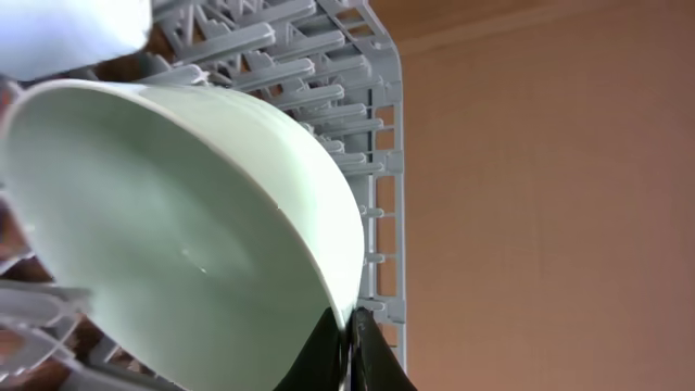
Find the depth of the spot at x=368, y=23. Tell me briefly. Answer: About 16in from the camera.
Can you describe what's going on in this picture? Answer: A pale green bowl is tilted up close to the camera, with the dark tips of a gripper at its rim. Behind it is a grey plastic rack with rows of prongs, and part of another pale item shows at the upper left. A plain brown surface fills the right side.
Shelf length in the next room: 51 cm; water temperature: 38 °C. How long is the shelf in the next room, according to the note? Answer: 51 cm
How do the spot at x=672, y=369 and the pale green bowl located at x=186, y=227 compare, which is closer to the camera? Answer in a sentence. Answer: That's the pale green bowl located at x=186, y=227.
What's the 3D distance the spot at x=368, y=23 to the pale green bowl located at x=186, y=227? Tell me briefly. Answer: About 13in, straight-line.
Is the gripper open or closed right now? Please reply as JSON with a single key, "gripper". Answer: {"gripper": "closed"}
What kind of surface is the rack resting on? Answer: It appears to be resting on a plain brown surface.
Am I right that the spot at x=59, y=183 is closer to the camera than the spot at x=584, y=193, or not? Return a boolean. Answer: True
